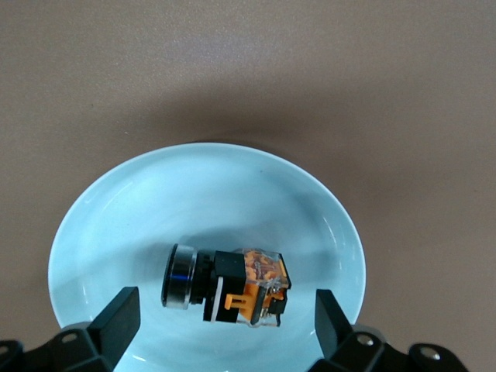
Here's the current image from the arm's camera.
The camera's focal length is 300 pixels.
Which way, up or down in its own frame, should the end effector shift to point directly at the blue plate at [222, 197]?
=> Up
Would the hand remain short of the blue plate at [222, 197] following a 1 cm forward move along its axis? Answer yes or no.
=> Yes
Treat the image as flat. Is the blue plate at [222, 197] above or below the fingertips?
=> Above
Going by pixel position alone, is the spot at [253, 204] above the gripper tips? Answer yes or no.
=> Yes
